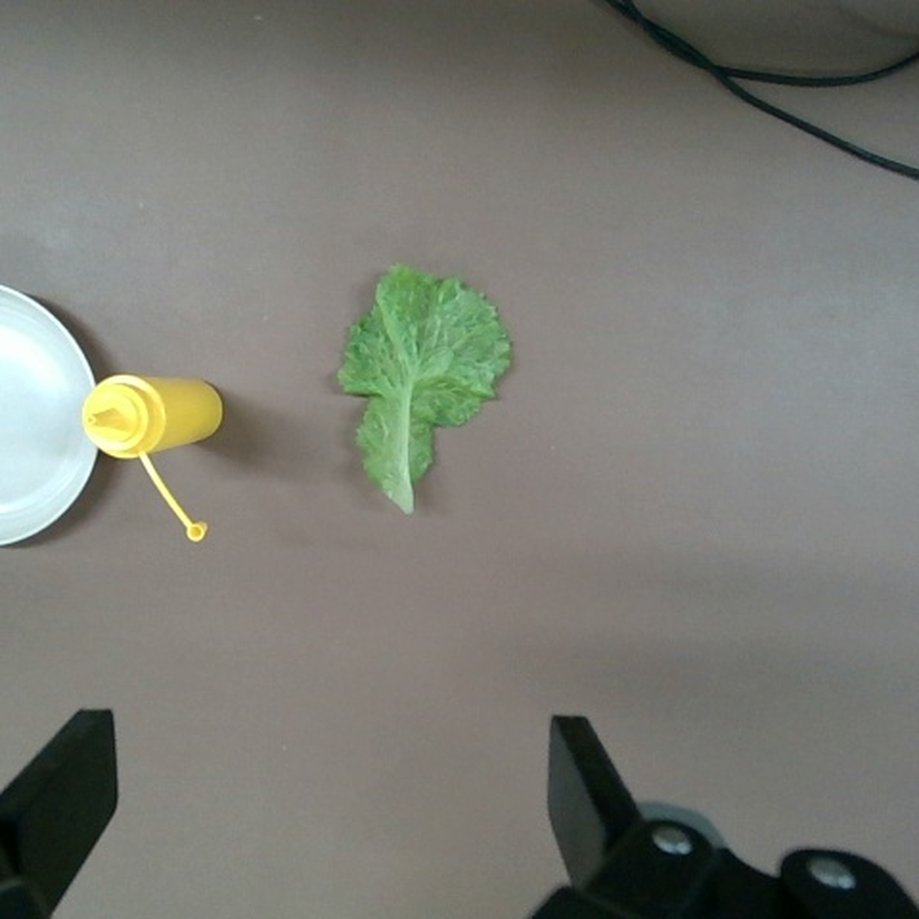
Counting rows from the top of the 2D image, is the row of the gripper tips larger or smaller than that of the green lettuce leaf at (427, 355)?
larger
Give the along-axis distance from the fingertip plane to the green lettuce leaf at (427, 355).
38.3 centimeters
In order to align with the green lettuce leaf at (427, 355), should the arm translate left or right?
right
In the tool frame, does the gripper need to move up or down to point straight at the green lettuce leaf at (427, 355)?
up
